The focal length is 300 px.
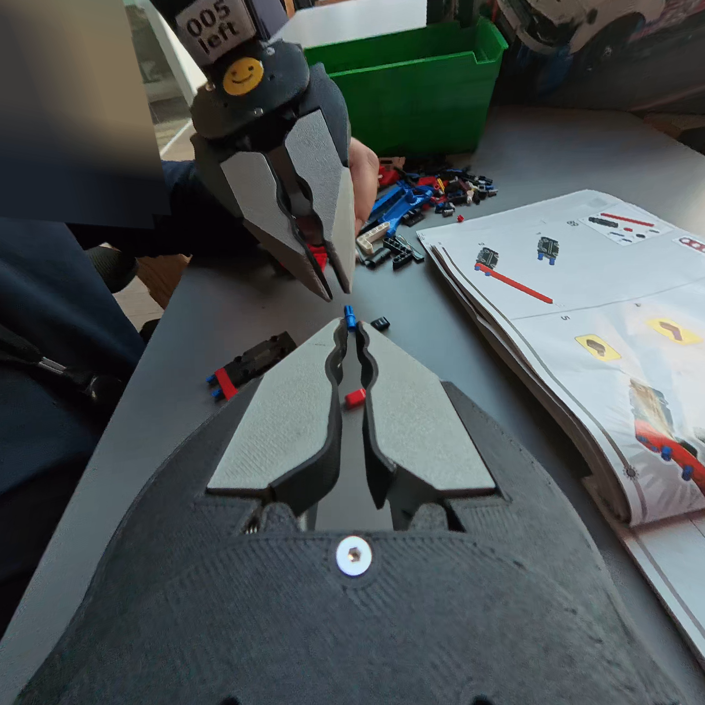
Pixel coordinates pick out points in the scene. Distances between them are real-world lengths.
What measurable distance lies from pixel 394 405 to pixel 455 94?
0.430 metres

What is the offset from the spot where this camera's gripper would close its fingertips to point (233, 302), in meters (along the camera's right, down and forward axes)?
(-0.116, -0.035, 0.136)

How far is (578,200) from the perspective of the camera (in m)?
0.301

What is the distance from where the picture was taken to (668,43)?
0.355 meters

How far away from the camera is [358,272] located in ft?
0.950

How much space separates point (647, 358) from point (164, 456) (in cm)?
30.8

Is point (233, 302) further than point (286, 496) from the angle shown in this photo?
Yes

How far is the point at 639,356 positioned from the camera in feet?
0.562

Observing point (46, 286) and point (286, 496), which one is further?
point (46, 286)

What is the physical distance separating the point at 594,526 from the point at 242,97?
29.5 cm

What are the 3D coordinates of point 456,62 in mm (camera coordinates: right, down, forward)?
(114, -320, 326)

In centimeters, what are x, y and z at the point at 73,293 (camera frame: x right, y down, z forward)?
(-23.8, -5.1, 25.3)

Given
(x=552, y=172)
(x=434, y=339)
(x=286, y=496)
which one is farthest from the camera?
(x=552, y=172)

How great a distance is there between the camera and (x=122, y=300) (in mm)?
1526

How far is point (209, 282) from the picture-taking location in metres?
0.313

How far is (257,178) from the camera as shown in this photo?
0.526ft

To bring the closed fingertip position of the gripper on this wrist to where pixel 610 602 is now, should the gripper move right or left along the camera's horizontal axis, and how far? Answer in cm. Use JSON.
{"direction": "right", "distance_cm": 4.2}

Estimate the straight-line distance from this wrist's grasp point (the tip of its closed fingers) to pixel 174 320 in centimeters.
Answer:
21.6

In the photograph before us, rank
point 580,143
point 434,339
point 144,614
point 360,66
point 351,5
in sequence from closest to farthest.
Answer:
1. point 144,614
2. point 434,339
3. point 580,143
4. point 360,66
5. point 351,5

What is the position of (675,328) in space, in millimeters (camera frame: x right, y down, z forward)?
(201, -15, 184)

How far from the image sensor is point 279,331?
0.256 m

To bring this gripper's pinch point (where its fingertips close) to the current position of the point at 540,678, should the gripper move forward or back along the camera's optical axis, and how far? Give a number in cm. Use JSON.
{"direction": "back", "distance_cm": 11.5}

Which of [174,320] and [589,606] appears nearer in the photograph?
[589,606]

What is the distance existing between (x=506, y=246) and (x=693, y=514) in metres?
0.215

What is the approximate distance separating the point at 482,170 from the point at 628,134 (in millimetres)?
190

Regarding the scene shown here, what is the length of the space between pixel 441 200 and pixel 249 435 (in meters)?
0.348

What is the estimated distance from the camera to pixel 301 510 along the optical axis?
0.072 m
